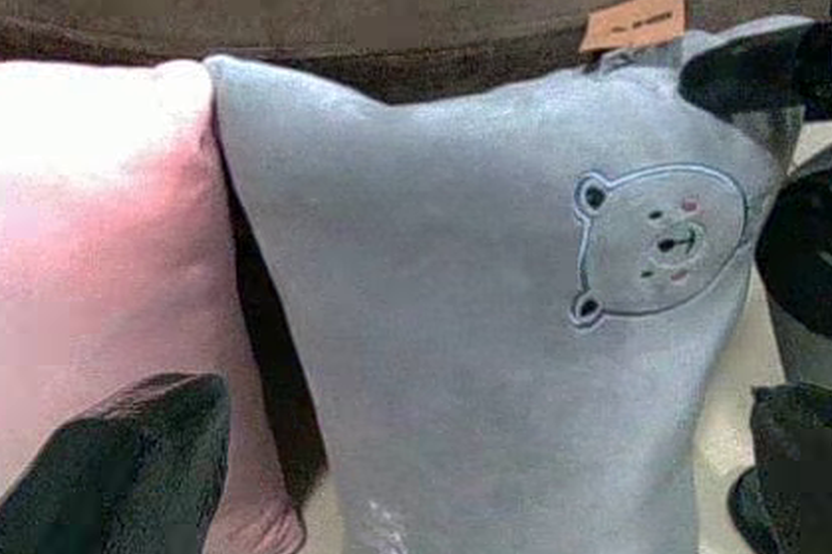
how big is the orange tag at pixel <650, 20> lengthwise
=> 4.6cm
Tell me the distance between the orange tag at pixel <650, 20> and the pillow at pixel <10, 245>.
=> 29.8cm
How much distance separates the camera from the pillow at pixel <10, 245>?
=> 34.7cm
